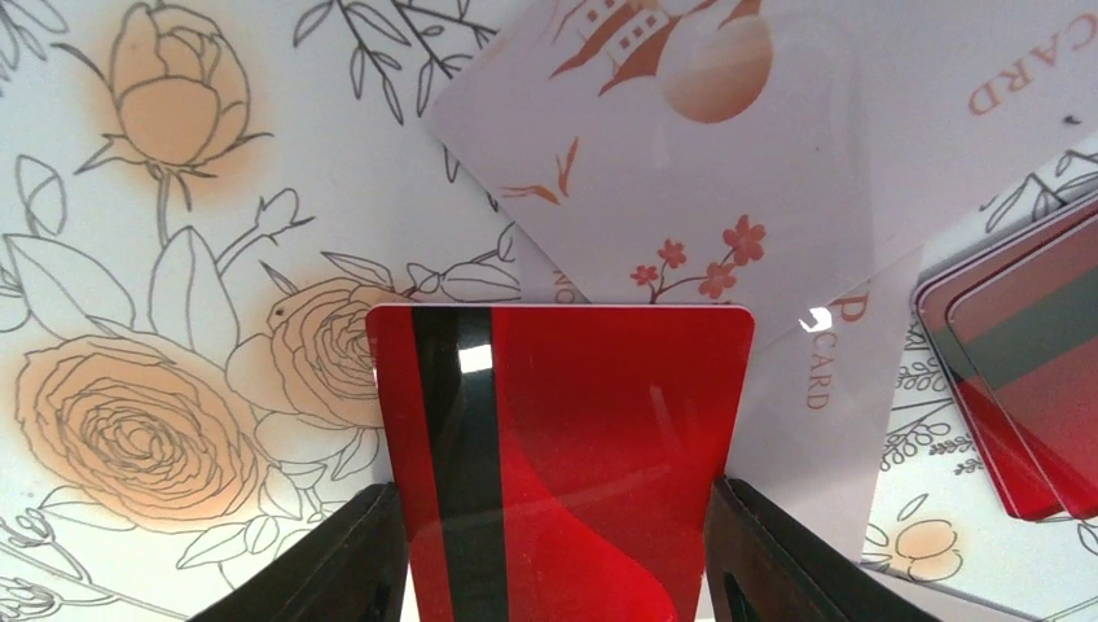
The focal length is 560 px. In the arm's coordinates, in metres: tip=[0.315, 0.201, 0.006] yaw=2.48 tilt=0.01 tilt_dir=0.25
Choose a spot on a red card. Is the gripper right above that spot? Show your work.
Red card: pixel (558, 407)
Going straight down, the gripper lands at: (562, 513)
Gap right in the picture ~ -0.001 m
Gap up in the picture ~ 0.023 m
Picture right, in the arm's axes = (cos(yaw), sin(yaw)) = (cos(2.48), sin(2.48)) = (-0.789, 0.614)
Picture up, in the arm's axes = (-sin(yaw), cos(yaw)) = (-0.614, -0.789)
Move = gap right * picture right + gap up * picture up = -0.001 * (-0.789, 0.614) + 0.023 * (-0.614, -0.789) = (-0.013, -0.019) m
New position = tip + move = (0.315, 0.201) + (-0.013, -0.019) = (0.302, 0.182) m
Distance to move = sqrt((-0.013)**2 + (-0.019)**2) = 0.023 m
Lined up (within 0.02 m)? 0.023 >= 0.02, so no
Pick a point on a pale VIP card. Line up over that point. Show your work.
Pale VIP card: pixel (725, 148)
Going straight down, the gripper lands at: (562, 513)
Gap right in the picture ~ 0.020 m
Gap up in the picture ~ 0.061 m
Picture right, in the arm's axes = (cos(yaw), sin(yaw)) = (cos(2.48), sin(2.48)) = (-0.789, 0.614)
Picture up, in the arm's axes = (-sin(yaw), cos(yaw)) = (-0.614, -0.789)
Move = gap right * picture right + gap up * picture up = 0.020 * (-0.789, 0.614) + 0.061 * (-0.614, -0.789) = (-0.053, -0.036) m
New position = tip + move = (0.315, 0.201) + (-0.053, -0.036) = (0.262, 0.165) m
Distance to move = sqrt((-0.053)**2 + (-0.036)**2) = 0.064 m
Lined up already (within 0.02 m)? 0.064 >= 0.02, so no
